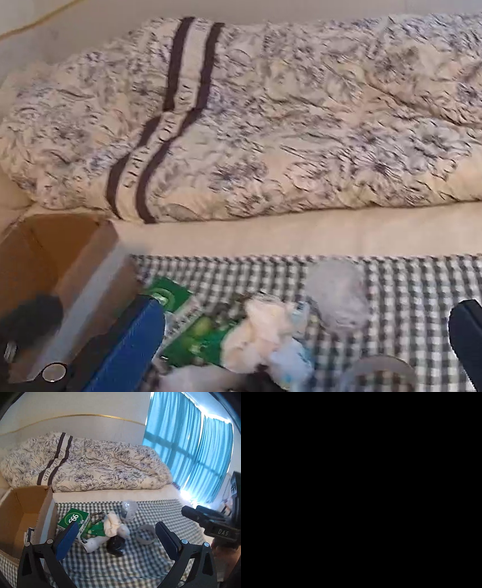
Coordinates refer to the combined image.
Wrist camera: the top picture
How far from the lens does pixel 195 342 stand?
1.297 ft

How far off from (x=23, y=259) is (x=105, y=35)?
1.254 metres

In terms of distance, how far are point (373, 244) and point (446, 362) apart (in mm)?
224

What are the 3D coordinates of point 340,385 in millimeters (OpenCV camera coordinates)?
(93, 194, 308)

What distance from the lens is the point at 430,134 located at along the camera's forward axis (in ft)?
1.754

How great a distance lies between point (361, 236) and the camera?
1.681 feet

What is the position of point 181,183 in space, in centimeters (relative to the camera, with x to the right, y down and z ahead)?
(-11.5, -2.3, 67.6)

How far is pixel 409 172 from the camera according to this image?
1.676ft

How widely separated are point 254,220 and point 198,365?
12.15 inches

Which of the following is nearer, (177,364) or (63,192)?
(177,364)

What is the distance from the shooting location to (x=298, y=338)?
14.77 inches

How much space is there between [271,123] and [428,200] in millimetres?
399

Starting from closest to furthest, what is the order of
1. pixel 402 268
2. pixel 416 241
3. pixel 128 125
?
pixel 402 268 < pixel 416 241 < pixel 128 125

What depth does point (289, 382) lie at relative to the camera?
0.998 ft

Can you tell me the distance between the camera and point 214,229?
0.637 m

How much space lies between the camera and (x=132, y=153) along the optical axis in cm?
79.9

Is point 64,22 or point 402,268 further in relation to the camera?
point 64,22
